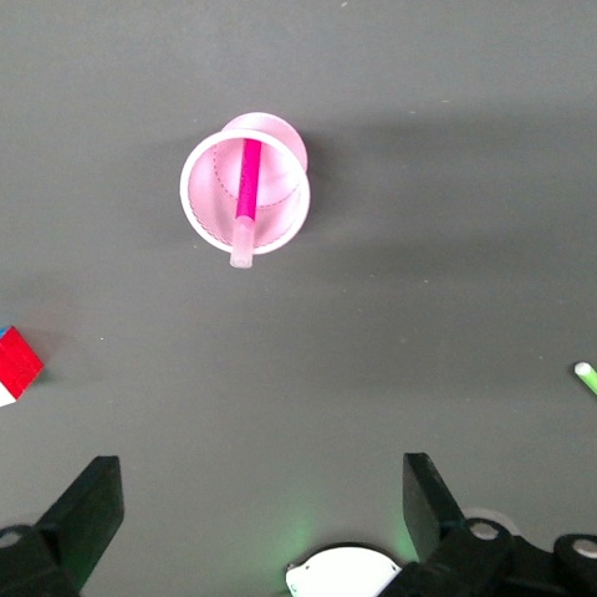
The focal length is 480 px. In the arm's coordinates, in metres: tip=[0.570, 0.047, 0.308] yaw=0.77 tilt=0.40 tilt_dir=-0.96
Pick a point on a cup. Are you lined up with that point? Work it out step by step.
Cup: pixel (285, 224)
Where the gripper would land: (303, 213)
Gap right in the image ≈ -0.010 m
Gap up in the image ≈ 0.015 m (measured in the arm's xy plane; from this camera angle, the point appears below the landing spot)
Image right, in the arm's axes = (cos(yaw), sin(yaw)) = (cos(0.77), sin(0.77)) = (0.718, 0.696)
Image up, in the arm's axes = (-sin(yaw), cos(yaw)) = (-0.696, 0.718)
Move = gap right * image right + gap up * image up = -0.010 * (0.718, 0.696) + 0.015 * (-0.696, 0.718) = (-0.018, 0.004) m
New position = tip + move = (0.570, 0.047) + (-0.018, 0.004) = (0.552, 0.051) m
Distance to move = sqrt((-0.018)^2 + 0.004^2) = 0.018 m
Lined up (within 0.02 m)? 0.018 < 0.02, so yes
